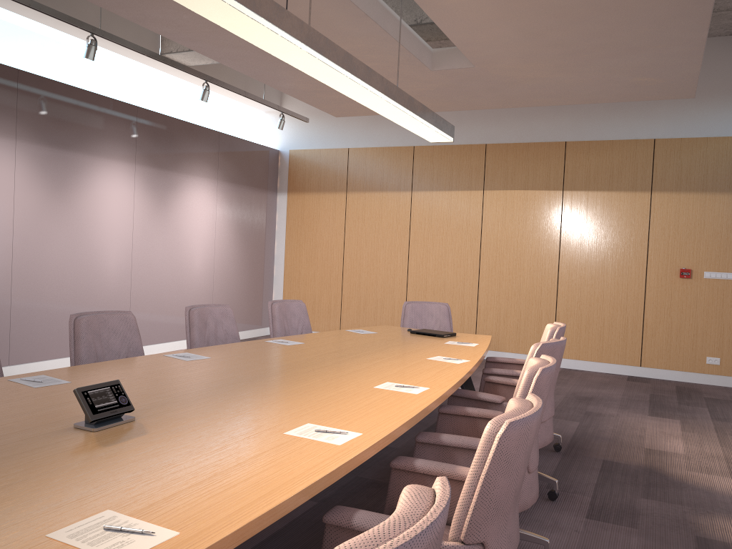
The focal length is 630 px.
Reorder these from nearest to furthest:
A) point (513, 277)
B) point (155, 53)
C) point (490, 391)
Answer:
point (490, 391) → point (155, 53) → point (513, 277)

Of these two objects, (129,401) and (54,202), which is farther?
(54,202)

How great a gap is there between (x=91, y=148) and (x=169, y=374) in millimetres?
4754

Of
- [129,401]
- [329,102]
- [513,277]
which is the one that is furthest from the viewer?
[513,277]

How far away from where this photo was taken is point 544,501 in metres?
3.72

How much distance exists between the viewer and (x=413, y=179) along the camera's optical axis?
9.42 meters

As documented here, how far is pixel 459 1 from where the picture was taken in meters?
4.19

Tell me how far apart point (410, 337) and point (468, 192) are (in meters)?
4.44

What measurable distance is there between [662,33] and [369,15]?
2.13 m

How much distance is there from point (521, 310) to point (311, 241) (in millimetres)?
3485

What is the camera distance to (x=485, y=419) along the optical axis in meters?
3.25

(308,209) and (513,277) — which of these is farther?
(308,209)

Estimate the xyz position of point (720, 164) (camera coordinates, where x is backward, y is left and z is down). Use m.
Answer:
(-7.73, -4.33, -1.34)

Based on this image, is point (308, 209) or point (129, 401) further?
point (308, 209)

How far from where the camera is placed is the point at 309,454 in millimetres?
2014

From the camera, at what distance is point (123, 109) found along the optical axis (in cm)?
739

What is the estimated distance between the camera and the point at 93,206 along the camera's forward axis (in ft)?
23.2

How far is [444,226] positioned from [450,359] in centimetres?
534

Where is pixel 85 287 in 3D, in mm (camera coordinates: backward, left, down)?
(-7046, 3119, 139)

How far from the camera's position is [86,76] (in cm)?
730

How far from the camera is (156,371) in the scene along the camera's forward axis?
3228 mm

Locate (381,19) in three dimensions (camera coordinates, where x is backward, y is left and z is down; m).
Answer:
(-4.73, -0.11, -1.90)

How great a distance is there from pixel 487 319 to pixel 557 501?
5.31 meters
